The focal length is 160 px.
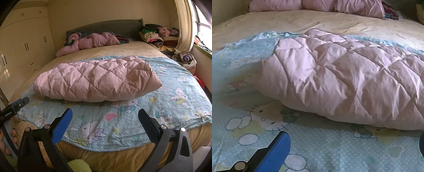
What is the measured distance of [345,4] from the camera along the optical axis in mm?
1330

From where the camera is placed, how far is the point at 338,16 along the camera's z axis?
1223 millimetres

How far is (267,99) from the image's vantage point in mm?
331

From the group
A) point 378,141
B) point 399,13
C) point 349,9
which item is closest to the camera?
point 378,141

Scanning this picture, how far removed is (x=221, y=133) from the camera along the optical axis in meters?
0.251

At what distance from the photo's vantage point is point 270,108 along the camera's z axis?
0.307 meters

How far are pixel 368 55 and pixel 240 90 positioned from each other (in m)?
0.304

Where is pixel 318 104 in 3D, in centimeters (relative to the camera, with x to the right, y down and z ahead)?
(0.1, 2.7, 23.5)

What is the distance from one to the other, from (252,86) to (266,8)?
4.319 feet

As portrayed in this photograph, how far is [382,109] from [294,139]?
15.0 cm

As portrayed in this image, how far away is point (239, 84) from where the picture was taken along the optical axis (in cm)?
38.2

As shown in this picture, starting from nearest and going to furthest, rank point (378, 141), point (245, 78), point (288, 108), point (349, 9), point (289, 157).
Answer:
point (289, 157), point (378, 141), point (288, 108), point (245, 78), point (349, 9)

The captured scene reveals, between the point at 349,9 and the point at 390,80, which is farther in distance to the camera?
the point at 349,9

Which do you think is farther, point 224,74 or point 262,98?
point 224,74

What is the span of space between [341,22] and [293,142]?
94.5cm

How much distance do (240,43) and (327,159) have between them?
24.63 inches

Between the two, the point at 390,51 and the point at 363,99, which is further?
the point at 390,51

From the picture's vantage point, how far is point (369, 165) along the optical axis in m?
0.212

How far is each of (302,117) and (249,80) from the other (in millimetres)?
205

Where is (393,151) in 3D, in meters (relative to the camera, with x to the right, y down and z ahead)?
(0.122, 0.112, 0.229)

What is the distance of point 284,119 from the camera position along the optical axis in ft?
0.931

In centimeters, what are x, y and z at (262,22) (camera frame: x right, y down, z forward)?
(-41.2, -44.0, 102.1)

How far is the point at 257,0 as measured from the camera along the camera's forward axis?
4.541 feet
